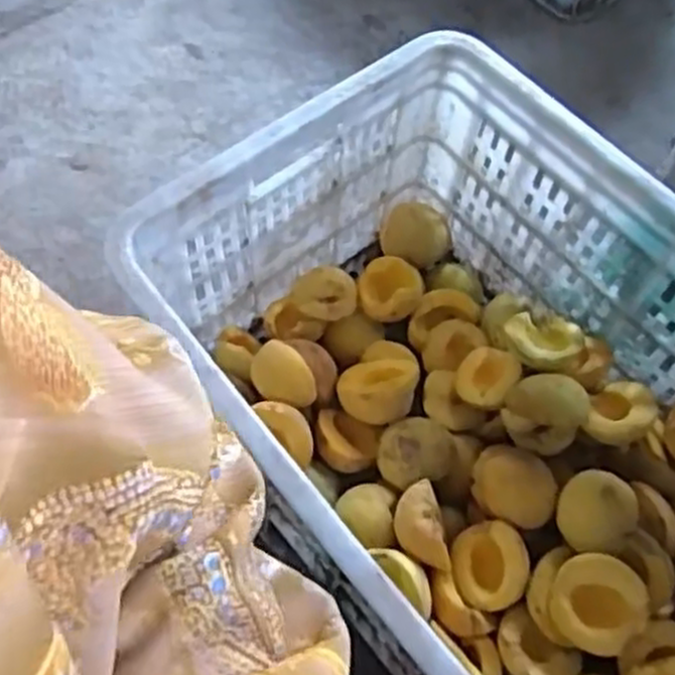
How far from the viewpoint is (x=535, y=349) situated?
699 mm

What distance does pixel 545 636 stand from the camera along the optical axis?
0.64m

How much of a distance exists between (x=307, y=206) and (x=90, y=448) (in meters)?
0.55

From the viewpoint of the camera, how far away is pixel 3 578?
11.9 cm

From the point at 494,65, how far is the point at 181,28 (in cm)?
52.3

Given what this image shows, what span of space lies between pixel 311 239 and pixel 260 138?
17.8 centimetres

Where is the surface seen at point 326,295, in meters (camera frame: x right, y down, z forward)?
(-0.010, -0.043, 0.756)

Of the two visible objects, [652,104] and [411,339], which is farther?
[652,104]

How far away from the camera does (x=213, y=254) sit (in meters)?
0.65

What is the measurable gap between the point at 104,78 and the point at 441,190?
47.2 centimetres

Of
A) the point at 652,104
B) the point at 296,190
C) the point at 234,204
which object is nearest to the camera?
the point at 234,204

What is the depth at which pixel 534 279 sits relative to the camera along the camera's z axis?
2.506ft

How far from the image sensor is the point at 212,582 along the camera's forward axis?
0.21m

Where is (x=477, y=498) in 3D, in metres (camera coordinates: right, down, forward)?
(0.117, 0.130, 0.689)

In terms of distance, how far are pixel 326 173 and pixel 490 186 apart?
16.1 centimetres

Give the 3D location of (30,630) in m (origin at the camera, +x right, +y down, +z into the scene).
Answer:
(-0.045, 0.042, 0.123)

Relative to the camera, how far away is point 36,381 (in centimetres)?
16.2

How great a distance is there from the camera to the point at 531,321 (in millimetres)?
733

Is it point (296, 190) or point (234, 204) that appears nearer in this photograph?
point (234, 204)

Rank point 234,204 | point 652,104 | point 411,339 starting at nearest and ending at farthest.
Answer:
point 234,204, point 411,339, point 652,104

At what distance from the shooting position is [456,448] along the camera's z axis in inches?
28.19

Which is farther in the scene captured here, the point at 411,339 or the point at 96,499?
the point at 411,339

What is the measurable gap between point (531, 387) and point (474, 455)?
89 mm
